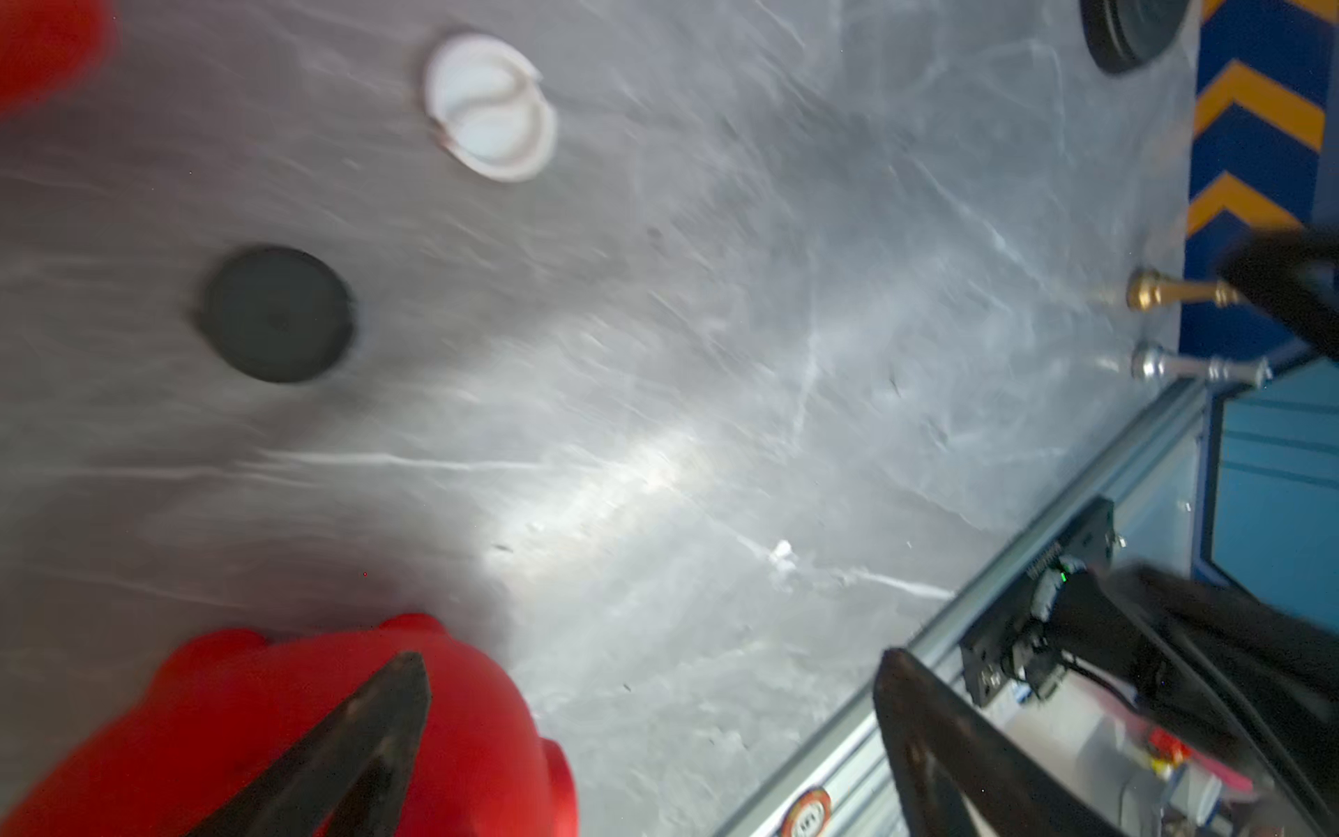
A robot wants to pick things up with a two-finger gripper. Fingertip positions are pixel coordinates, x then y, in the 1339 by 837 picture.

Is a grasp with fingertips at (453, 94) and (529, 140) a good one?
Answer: No

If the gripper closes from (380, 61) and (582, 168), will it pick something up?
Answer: Yes

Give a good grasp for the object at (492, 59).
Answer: [[394, 50], [574, 175]]

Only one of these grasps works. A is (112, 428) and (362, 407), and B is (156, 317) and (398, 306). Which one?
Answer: B

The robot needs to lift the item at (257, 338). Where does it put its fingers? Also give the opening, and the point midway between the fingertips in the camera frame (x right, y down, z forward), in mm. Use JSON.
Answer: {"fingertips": [[202, 220], [367, 398]], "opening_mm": 56, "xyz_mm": [-103, -25, 133]}

